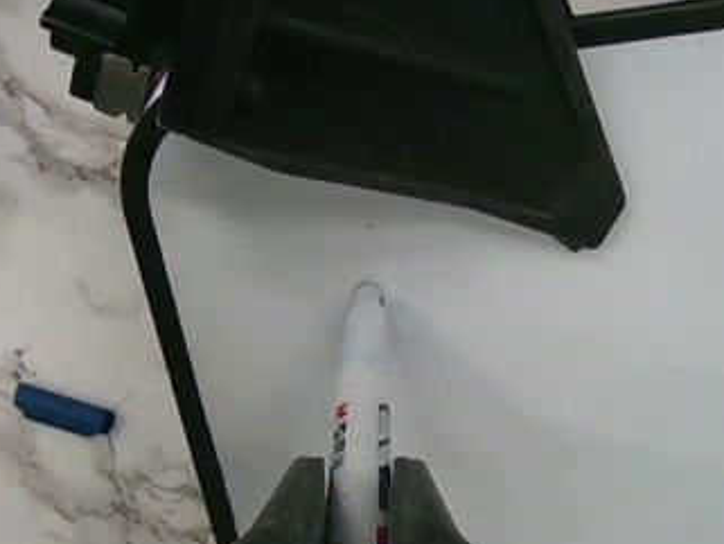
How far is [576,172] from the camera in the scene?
0.17 meters

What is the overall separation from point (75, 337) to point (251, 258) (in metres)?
0.23

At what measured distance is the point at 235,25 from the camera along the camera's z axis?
0.444ft

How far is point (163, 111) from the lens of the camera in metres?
0.14

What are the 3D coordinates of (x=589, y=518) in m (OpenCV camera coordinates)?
(0.052, 0.056, 0.196)

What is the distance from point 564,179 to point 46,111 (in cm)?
31.6

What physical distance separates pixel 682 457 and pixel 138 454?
0.24 metres

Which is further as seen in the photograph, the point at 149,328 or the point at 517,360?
the point at 149,328

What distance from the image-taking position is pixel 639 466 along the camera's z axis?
190 millimetres

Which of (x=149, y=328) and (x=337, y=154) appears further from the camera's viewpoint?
(x=149, y=328)

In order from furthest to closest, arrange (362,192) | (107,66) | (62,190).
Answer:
(62,190) > (362,192) > (107,66)

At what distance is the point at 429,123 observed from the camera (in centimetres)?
15.9

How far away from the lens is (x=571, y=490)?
0.636 feet

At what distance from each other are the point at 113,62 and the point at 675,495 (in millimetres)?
146

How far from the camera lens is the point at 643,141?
16.9 cm

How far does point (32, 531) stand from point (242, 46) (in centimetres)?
28.9

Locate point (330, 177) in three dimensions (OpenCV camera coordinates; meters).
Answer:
(-0.005, -0.016, 0.157)

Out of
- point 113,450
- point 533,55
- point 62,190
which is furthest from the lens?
point 62,190

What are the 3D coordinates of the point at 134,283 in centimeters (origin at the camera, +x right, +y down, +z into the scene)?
(-9.7, 0.5, 38.6)

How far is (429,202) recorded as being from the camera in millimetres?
165

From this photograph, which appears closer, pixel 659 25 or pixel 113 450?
pixel 659 25

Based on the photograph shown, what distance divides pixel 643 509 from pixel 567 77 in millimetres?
99

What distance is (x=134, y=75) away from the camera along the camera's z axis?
13.0cm
